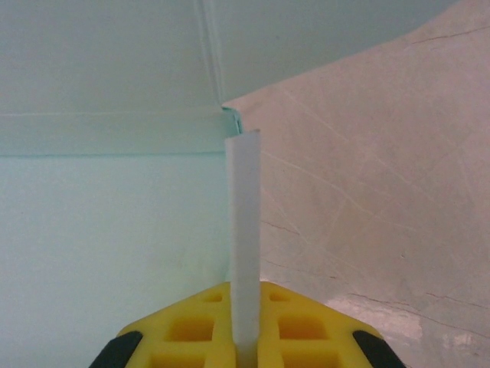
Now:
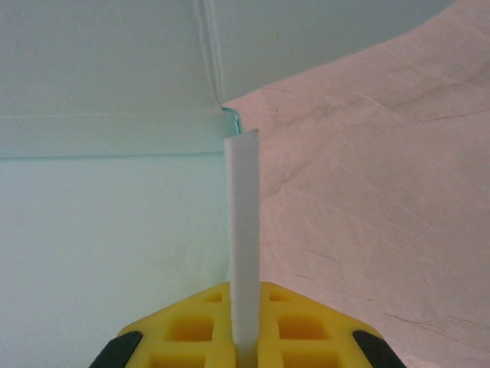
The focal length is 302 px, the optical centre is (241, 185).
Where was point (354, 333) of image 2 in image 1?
on the gripper
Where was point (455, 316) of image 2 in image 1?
[434, 293]
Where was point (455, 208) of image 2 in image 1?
[445, 163]
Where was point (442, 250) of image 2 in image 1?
[426, 215]
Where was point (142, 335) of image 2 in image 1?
on the gripper
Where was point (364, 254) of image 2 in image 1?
[329, 224]
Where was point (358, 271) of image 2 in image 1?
[321, 244]
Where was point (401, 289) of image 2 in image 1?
[373, 264]
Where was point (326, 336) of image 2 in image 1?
on the gripper
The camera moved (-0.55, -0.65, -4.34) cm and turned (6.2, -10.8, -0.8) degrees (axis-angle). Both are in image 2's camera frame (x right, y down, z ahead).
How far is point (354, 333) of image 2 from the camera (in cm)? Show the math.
Same point in image 1: it moves with the camera, so can't triangulate
Depth by eye ≈ 6.3 cm
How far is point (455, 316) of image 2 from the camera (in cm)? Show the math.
Same point in image 1: (434, 293)
Lens distortion: small
Corrected for the turn = (434, 293) rotated by (-6.2, 10.8, 0.8) degrees = (538, 357)
Shift in x = 538 − 455 = 83 px
Pixels from centre = 538 − 241 = 297 px
Depth = (focal length × move right − pixels from centre × move ahead) / shift = (302 × (-0.55) − 297 × (-4.34)) / 83 = (-166.1 − (-1288.98)) / 83 = 1122.88 / 83 = 13.5 cm
